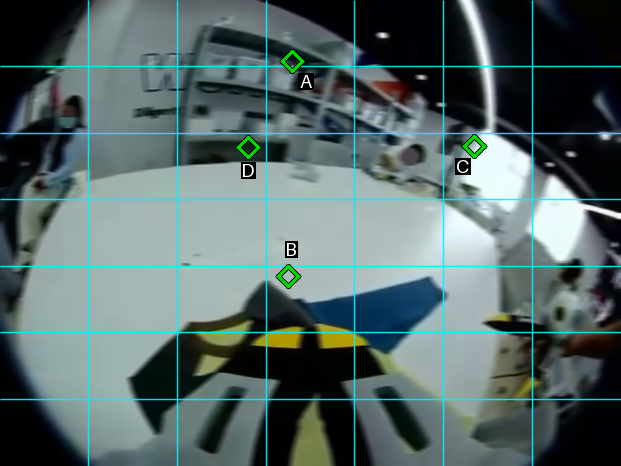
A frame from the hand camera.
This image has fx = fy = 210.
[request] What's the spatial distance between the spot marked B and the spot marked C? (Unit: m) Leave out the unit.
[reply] 6.07
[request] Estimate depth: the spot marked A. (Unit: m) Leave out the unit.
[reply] 2.10
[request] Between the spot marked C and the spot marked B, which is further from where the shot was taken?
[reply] spot marked C
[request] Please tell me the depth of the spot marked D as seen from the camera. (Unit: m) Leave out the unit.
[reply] 2.37
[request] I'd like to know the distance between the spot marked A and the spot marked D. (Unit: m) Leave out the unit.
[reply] 1.40
